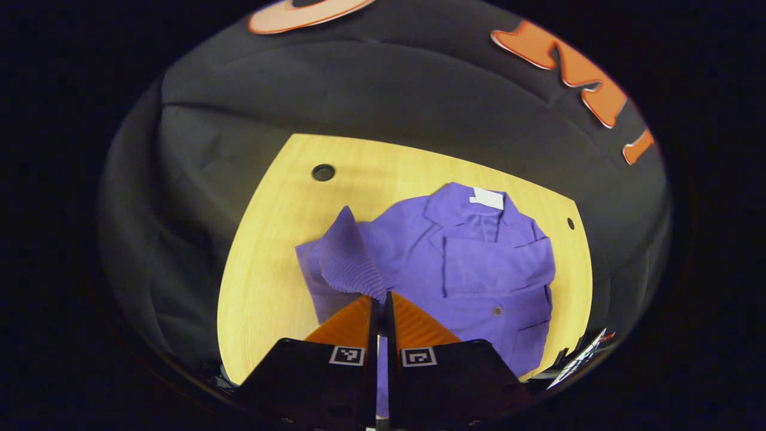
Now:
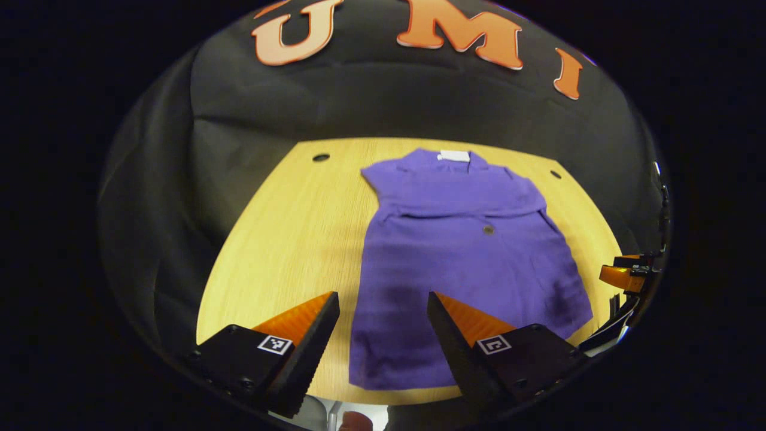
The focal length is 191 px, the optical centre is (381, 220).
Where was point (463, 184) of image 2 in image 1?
[490, 246]
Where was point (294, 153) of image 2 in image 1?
[289, 150]
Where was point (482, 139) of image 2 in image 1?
[518, 172]
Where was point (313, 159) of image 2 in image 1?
[315, 171]
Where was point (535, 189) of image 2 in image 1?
[551, 253]
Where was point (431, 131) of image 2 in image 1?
[471, 153]
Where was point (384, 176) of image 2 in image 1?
[406, 220]
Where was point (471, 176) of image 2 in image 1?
[499, 236]
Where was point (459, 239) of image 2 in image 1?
[468, 321]
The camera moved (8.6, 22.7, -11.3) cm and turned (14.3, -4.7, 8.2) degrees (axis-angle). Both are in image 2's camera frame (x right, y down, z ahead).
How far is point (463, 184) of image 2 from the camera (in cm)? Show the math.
Same point in image 1: (490, 246)
Lens distortion: too large to triangulate
Estimated depth ≈ 45.7 cm
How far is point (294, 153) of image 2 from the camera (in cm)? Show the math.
Same point in image 1: (289, 150)
Lens distortion: too large to triangulate
Estimated depth ≈ 60.3 cm
